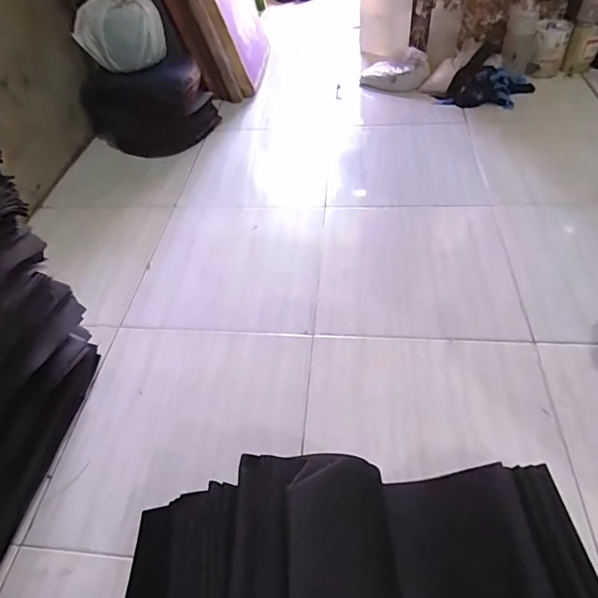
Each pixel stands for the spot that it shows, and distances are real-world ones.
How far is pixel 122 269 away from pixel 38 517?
0.486 metres

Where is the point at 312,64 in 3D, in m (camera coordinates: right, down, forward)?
(0.051, -0.886, 1.678)

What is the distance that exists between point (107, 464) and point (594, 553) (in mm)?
701

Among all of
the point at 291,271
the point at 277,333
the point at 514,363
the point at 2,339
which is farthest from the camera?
the point at 291,271

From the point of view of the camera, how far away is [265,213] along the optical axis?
3.727 ft

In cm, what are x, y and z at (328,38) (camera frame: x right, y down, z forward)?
(11.9, -106.2, 181.5)

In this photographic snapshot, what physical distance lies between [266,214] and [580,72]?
3.634 ft

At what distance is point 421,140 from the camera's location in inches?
48.88

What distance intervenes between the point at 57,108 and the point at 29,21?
0.684 ft

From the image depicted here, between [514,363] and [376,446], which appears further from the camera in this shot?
[514,363]

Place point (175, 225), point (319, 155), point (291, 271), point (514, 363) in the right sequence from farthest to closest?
point (319, 155) → point (175, 225) → point (291, 271) → point (514, 363)

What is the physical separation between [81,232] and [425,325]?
2.548 ft

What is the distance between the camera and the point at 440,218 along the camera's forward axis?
103.7 centimetres

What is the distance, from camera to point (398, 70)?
142.1 centimetres

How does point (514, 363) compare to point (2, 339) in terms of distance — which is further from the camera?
point (514, 363)

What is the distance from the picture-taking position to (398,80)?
4.684 ft

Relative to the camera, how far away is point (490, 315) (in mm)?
866

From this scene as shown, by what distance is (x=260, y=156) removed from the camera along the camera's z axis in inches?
50.85

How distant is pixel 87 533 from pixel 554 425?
2.365 feet

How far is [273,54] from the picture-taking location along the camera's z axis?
1.717 metres

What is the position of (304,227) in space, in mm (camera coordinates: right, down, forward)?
(12, -172, 1079)

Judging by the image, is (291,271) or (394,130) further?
(394,130)

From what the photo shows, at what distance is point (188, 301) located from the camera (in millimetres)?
944
